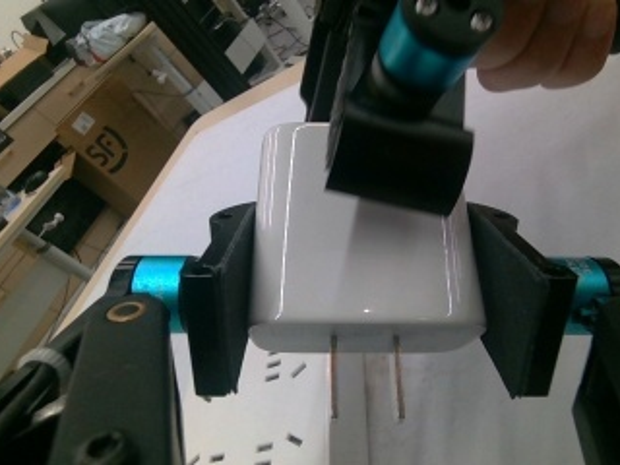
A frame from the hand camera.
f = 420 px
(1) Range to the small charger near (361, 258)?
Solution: 8.7 cm
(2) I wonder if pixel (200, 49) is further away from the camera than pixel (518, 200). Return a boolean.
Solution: true
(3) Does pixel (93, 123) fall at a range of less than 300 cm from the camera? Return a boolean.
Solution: true
